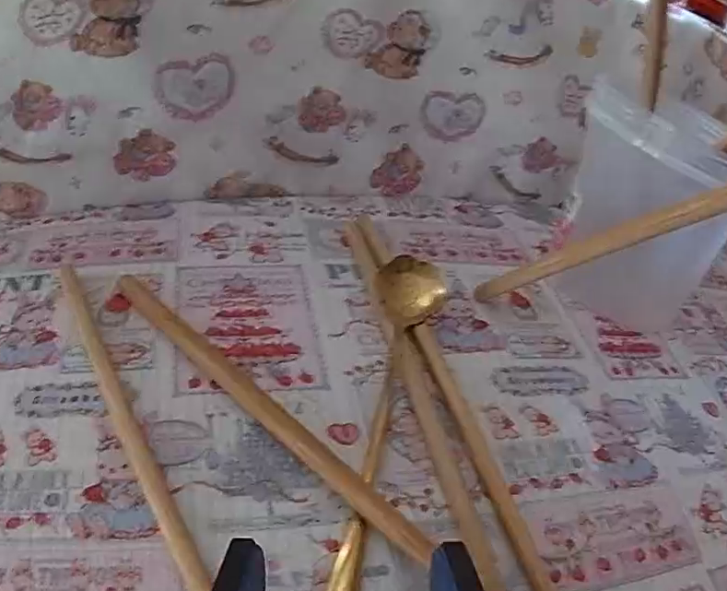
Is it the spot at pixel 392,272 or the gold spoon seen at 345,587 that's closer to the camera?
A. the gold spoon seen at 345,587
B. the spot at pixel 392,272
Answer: A
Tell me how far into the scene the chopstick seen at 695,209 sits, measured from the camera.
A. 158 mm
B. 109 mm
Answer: A
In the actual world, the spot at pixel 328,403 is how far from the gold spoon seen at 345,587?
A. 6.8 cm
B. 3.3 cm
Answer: A
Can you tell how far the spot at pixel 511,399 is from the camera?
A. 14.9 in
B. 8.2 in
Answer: B
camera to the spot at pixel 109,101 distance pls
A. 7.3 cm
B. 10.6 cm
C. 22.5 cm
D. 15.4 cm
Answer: C
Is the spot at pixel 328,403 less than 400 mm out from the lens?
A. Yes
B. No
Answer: A
